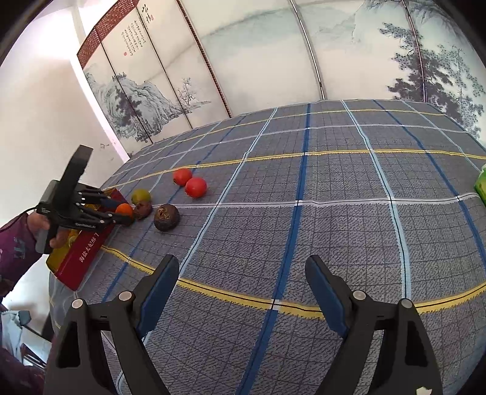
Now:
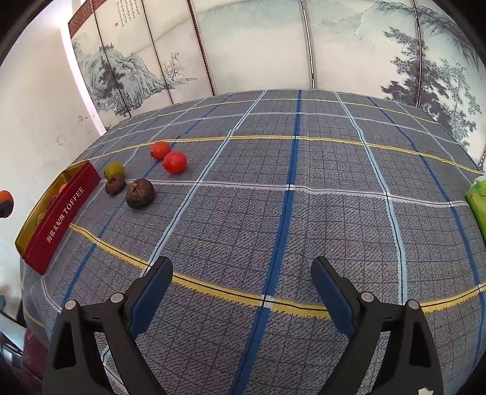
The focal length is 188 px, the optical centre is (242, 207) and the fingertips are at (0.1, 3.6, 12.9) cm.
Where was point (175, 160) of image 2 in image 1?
[196, 185]
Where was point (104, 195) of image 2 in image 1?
[133, 220]
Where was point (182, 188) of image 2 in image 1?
[204, 210]
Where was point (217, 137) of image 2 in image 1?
[233, 160]
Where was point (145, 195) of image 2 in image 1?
[170, 219]
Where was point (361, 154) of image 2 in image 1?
[367, 162]
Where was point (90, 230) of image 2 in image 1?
[121, 251]
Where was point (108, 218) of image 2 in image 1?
[138, 240]
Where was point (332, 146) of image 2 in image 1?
[338, 158]
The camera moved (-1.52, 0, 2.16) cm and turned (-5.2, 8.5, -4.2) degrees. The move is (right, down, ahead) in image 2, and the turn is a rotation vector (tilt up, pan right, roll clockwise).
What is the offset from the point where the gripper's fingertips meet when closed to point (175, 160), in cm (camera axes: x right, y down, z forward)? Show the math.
Match in image 1: (196, 185)
Lens distortion: too large to triangulate
Estimated depth ≈ 22.3 cm
Right of the camera ≈ -8.5 cm
Down from the camera ≈ -6.0 cm
From the fingertips = (right, down, depth) − fingertips = (-8.5, -6.0, 22.3) − (0.1, 3.6, 12.9) = (-8.6, -9.6, 9.4) cm
Is that point where the fingertips would close? no
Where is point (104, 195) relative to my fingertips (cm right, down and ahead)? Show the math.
Match in image 1: (133, 220)
Lens distortion: too large to triangulate
Estimated depth ≈ 24.9 cm
Right of the camera ≈ -22.8 cm
Down from the camera ≈ -1.9 cm
From the fingertips = (right, down, depth) − fingertips = (-22.8, -1.9, 24.9) − (0.1, 3.6, 12.9) = (-22.9, -5.5, 12.0) cm
Is that point where the fingertips would close? no
